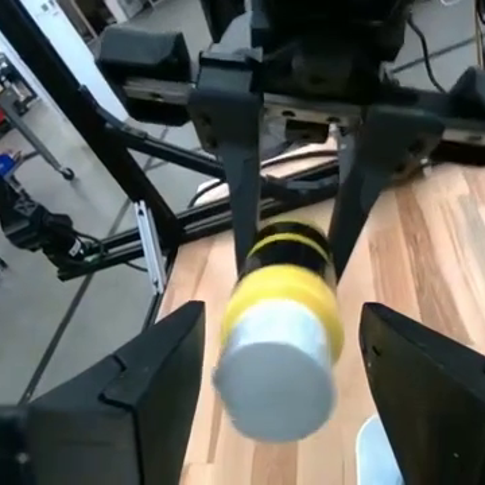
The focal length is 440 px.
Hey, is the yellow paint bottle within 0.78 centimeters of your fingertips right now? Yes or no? no
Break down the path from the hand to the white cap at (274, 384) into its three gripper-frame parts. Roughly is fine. 0 centimeters to the left, 0 centimeters down and 2 centimeters back
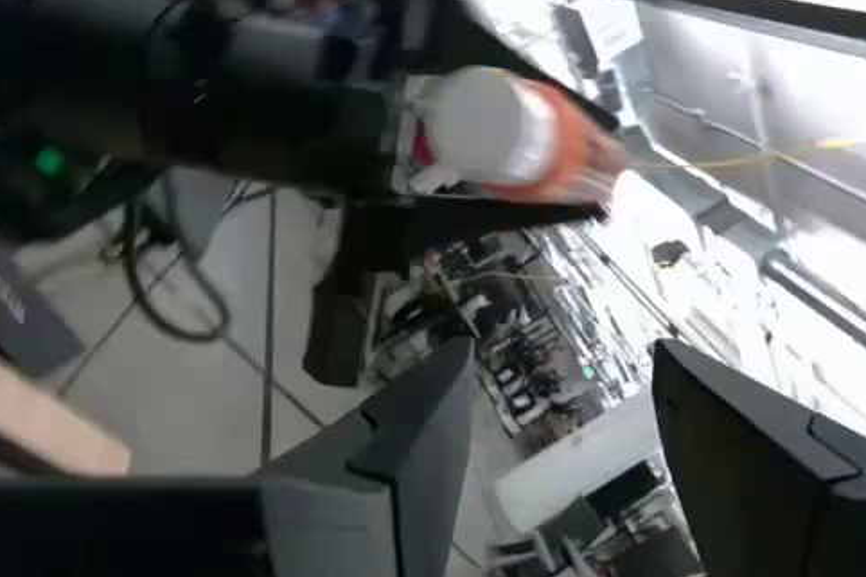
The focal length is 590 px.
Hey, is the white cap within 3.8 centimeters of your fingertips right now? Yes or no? no
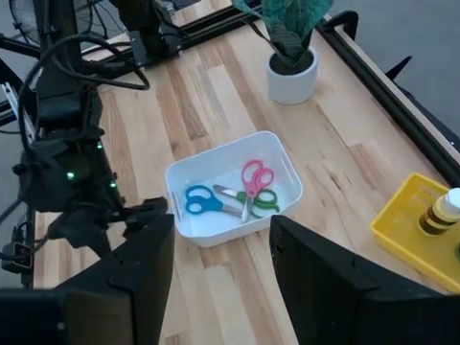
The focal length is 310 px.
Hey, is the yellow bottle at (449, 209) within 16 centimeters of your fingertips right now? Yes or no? no
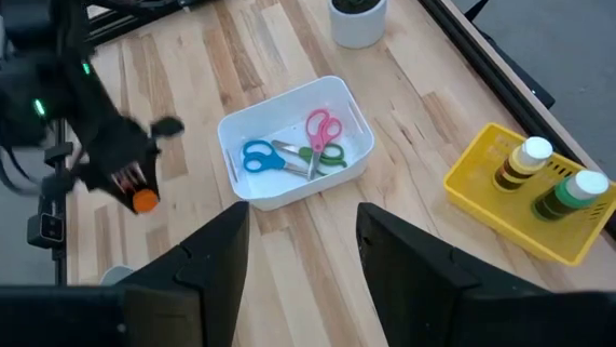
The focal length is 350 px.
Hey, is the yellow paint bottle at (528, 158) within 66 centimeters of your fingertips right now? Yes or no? yes
